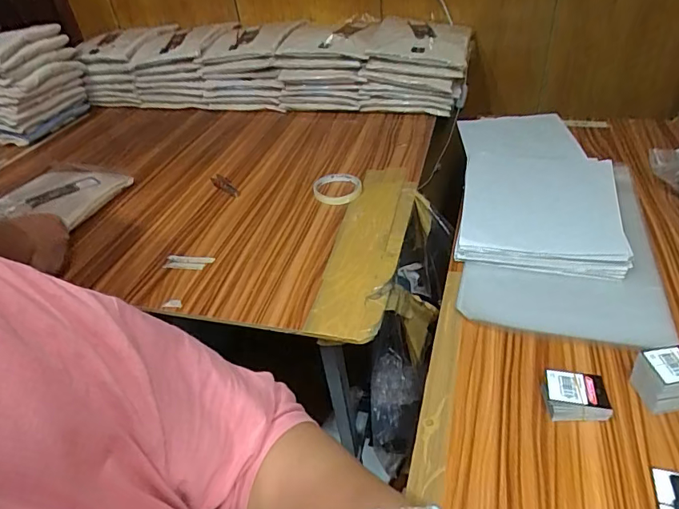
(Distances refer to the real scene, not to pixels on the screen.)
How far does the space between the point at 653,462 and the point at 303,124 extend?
0.92m

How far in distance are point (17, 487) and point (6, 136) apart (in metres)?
1.23

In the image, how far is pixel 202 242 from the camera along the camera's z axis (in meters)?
0.73

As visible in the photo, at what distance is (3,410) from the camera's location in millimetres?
179

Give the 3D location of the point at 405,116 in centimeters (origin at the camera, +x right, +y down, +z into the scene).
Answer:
(15.3, -31.9, 105.4)

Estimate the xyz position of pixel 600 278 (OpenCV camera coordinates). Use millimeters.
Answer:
(328, 31, 575)

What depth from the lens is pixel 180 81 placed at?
3.872 ft

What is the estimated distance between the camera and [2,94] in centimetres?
104.3

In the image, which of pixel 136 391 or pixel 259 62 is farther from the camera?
pixel 259 62

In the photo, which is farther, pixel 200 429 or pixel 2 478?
pixel 200 429

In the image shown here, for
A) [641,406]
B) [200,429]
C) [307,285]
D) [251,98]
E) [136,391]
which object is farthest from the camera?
[251,98]

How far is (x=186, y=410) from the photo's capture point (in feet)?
0.88

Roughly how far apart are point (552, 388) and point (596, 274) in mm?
209

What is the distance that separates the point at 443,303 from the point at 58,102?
43.28 inches

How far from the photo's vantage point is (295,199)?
2.687 ft

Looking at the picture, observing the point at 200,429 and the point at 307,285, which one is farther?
the point at 307,285

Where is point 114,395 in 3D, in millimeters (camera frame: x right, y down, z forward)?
(-110, 69, 225)

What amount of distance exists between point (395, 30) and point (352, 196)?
0.42 metres

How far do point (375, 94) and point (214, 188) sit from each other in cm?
44.1

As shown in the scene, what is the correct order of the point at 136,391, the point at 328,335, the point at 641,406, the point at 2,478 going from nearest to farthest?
the point at 2,478, the point at 136,391, the point at 641,406, the point at 328,335

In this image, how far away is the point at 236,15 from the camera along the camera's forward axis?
1.30 m

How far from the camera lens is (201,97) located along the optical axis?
1.18 m

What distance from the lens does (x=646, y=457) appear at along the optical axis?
0.40 meters
